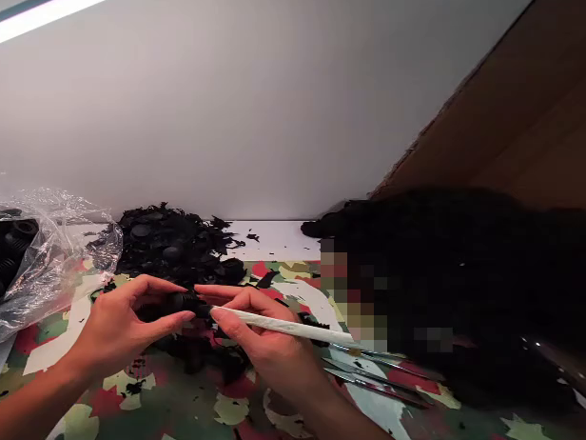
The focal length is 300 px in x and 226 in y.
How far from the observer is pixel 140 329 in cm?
24.2

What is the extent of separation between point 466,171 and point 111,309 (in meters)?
0.59

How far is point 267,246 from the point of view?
565mm

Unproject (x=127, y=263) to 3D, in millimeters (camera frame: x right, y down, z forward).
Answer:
(-244, 95, 417)

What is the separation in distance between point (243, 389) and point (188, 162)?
1.588 feet

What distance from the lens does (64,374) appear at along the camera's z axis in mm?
198

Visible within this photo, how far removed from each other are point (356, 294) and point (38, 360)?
446 mm

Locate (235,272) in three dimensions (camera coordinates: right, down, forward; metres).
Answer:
(-0.079, 0.104, 0.458)

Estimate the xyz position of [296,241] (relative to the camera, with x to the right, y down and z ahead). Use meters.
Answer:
(0.005, 0.052, 0.601)

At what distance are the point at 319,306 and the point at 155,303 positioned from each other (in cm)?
24.5

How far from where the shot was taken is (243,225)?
59.7 centimetres

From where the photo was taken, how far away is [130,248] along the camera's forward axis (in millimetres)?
432

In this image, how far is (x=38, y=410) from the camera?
185 millimetres

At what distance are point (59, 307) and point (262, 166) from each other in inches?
19.49

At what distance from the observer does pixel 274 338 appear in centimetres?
27.4

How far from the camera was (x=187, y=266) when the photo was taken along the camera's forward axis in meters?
0.43

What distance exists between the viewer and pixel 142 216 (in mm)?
463
